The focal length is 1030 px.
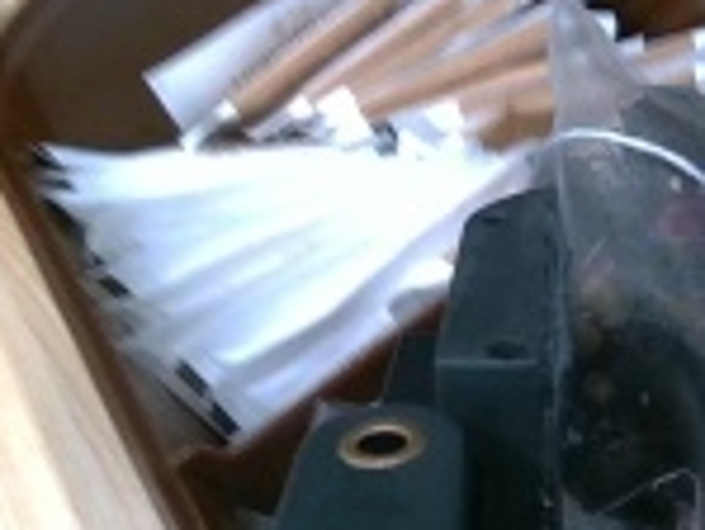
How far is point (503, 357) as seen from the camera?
0.075 meters

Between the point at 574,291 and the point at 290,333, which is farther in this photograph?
the point at 290,333

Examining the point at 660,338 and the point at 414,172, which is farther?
the point at 414,172

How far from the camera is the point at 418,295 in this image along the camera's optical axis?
16.4 centimetres

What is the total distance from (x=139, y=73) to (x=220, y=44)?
0.019m

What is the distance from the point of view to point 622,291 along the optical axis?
8.8 cm

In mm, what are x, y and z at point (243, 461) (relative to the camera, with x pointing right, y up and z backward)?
(-15, -29, -159)

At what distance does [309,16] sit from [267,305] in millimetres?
86

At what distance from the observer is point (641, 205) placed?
0.091 m

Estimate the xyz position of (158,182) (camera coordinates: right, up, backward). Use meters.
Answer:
(-0.035, 0.016, -0.201)

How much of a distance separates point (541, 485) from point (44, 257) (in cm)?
13.1

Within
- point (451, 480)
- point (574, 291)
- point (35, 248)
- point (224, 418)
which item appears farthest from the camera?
point (35, 248)

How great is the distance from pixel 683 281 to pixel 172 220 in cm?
12.2

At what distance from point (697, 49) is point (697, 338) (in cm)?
10.1

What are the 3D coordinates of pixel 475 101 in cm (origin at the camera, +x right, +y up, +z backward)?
(2.2, 2.9, -18.2)

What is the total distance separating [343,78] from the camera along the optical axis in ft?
0.739

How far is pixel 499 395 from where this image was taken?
7.4 cm

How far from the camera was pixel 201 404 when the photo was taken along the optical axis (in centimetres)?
16.8

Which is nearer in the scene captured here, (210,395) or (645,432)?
(645,432)

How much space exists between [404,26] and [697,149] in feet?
0.466

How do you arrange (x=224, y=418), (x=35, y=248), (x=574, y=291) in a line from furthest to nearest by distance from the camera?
(x=35, y=248)
(x=224, y=418)
(x=574, y=291)

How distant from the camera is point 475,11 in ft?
0.733

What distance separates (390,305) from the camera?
16.5cm
